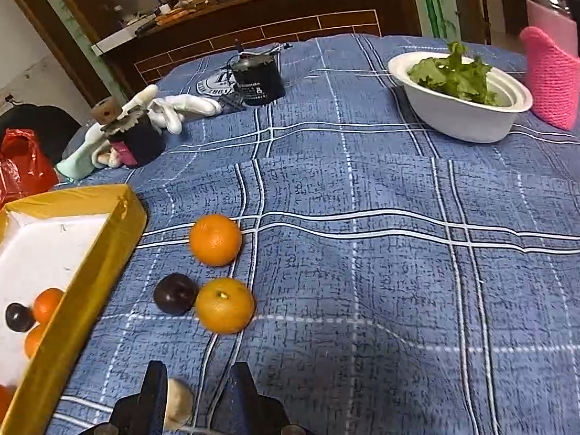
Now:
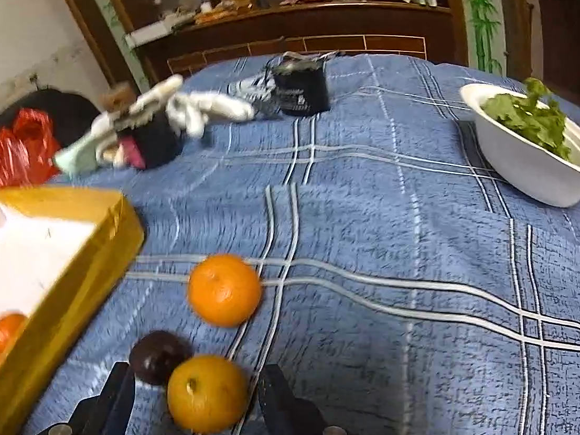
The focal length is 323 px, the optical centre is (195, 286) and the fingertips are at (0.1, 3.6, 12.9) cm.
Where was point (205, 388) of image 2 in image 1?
[225, 295]
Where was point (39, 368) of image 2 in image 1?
[79, 326]
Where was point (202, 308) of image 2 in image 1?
[202, 255]
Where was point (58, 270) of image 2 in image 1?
[82, 251]
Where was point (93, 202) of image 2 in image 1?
[103, 194]
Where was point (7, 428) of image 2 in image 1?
[57, 380]
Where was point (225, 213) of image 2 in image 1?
[208, 188]
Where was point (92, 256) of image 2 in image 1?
[110, 235]
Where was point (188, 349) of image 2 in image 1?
[196, 285]
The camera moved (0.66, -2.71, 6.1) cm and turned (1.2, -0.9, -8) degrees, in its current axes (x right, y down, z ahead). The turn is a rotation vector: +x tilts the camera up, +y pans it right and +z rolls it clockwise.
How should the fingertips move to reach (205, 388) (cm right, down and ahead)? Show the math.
Match in image 1: (225, 295)
Lens distortion: small
With the camera's turn undone = (225, 295) rotated by (-1.2, 0.9, 8) degrees = (228, 306)
Parallax in y = 306 - 388 = -82 px
Pixels from centre = 306 - 286 = 20 px
Depth = (focal length · move down - pixels from centre · move ahead) / parallax = (323 · (-2.71) - 20 · 6.1) / (-82) = (-875.33 - 122) / (-82) = -997.33 / (-82) = 12.2 cm
Right of the camera = (x - centre x) · depth / focal length = (205 - 195) · 12.2 / 323 = 0.4 cm
Down from the camera = (y - centre y) · depth / focal length = (388 - 286) · 12.2 / 323 = 3.9 cm
From the fingertips = (right, down, depth) - fingertips = (0.4, 3.9, 12.2) - (0.1, 3.6, 12.9) = (0.3, 0.3, -0.7) cm
Would closing now pinch that exact spot? yes
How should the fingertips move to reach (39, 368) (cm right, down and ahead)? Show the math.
Match in image 1: (79, 326)
Lens distortion: too large to triangulate
Depth ≈ 17.1 cm
Right of the camera ≈ -9.2 cm
Down from the camera ≈ 4.8 cm
From the fingertips = (right, down, depth) - fingertips = (-9.2, 4.8, 17.1) - (0.1, 3.6, 12.9) = (-9.3, 1.2, 4.2) cm
Would closing now pinch that exact spot? no
